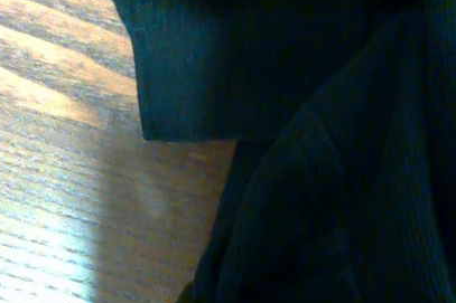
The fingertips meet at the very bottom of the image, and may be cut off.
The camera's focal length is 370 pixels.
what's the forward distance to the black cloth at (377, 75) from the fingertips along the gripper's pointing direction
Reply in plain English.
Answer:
The approach depth from the fingertips to the black cloth is about 3.0 centimetres.
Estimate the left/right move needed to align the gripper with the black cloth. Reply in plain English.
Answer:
The sideways correction needed to align the end effector with the black cloth is 4.7 centimetres right.
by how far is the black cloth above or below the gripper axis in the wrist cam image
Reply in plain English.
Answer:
The TCP, moving up or down in the tool frame to center on the black cloth, needs to go 5.2 centimetres up.
